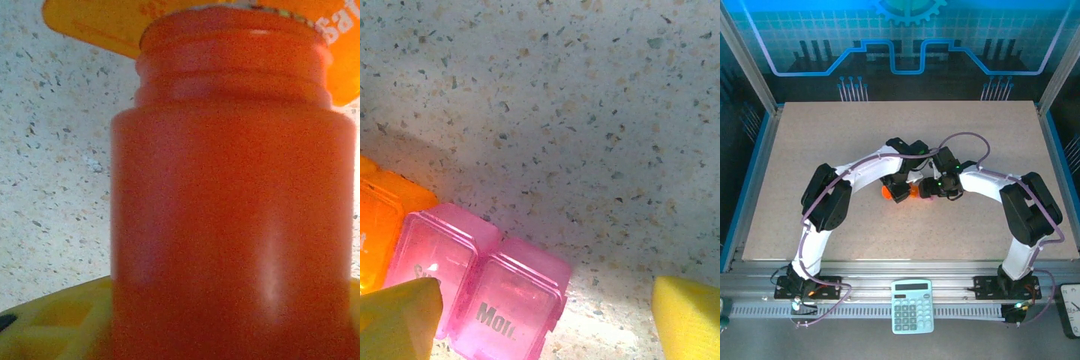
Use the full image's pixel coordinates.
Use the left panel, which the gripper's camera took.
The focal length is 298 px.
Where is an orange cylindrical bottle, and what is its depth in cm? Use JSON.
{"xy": [230, 200], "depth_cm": 4.9}
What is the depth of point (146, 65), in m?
0.06
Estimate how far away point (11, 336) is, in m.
0.05
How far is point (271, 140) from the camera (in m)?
0.05
